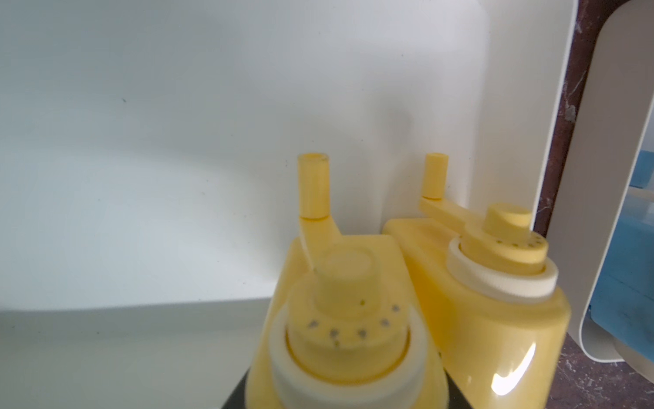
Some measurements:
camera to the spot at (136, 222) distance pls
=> Somewhere near 15.2 cm.
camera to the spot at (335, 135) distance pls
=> Somewhere near 14.7 cm.
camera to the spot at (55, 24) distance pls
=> Somewhere near 12.6 cm.
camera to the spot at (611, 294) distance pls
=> Somewhere near 14.3 cm.
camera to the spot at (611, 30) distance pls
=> Somewhere near 13.6 cm.
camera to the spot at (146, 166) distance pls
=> Somewhere near 14.4 cm.
